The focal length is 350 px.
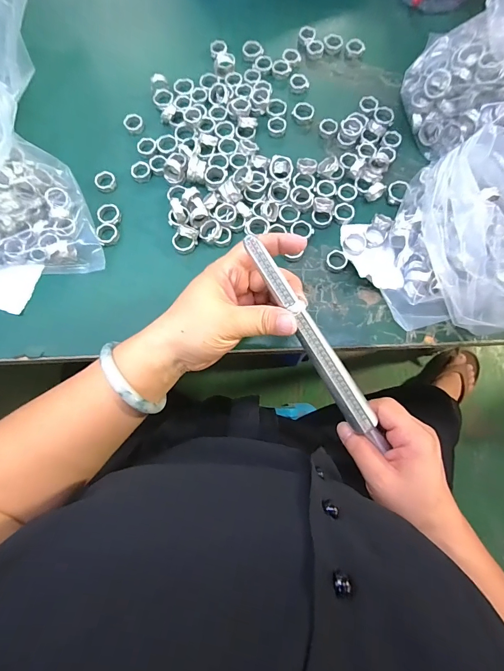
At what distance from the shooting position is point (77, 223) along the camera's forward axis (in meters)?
0.339

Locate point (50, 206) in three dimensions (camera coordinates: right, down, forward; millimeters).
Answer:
(-199, -127, 340)

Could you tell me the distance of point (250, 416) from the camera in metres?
0.362

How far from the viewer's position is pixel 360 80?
0.398 m

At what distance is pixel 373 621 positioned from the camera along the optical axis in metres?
0.159

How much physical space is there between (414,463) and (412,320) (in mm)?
119

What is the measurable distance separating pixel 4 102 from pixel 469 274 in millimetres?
417

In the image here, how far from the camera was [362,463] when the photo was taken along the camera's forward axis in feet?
0.923

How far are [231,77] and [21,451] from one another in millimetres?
431

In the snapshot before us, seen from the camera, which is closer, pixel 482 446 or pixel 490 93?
pixel 490 93

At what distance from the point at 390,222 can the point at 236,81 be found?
0.243 metres

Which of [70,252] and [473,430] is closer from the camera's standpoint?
[70,252]

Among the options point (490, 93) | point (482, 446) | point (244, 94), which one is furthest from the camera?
point (482, 446)

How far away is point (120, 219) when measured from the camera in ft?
1.168

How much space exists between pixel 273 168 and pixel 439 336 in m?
0.231

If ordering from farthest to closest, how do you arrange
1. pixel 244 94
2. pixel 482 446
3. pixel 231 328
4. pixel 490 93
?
1. pixel 482 446
2. pixel 244 94
3. pixel 490 93
4. pixel 231 328

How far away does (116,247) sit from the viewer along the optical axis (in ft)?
1.137

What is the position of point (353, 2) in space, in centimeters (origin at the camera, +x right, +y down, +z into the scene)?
(12.9, -42.4, 43.9)

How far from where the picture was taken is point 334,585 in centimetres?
16.2

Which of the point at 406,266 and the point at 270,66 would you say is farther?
the point at 270,66

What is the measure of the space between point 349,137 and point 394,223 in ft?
0.376

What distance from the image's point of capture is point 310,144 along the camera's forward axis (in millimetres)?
383

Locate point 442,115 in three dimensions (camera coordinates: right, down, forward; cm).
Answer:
(19.2, -22.2, 34.8)
